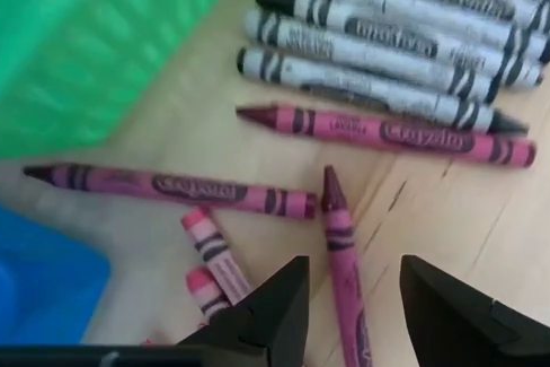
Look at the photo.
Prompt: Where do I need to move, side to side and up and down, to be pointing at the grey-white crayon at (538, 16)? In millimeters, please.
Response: 55 millimetres to the right, 71 millimetres up.

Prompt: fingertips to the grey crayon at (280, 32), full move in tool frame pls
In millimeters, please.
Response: 24 millimetres to the left, 66 millimetres up, 25 millimetres forward.

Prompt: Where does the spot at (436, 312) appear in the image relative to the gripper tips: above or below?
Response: Below.

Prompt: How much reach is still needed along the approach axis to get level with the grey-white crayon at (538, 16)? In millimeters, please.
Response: 28 millimetres.

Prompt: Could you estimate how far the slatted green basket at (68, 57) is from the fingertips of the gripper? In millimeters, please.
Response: 86 millimetres.

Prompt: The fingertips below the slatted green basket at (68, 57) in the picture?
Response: Yes.

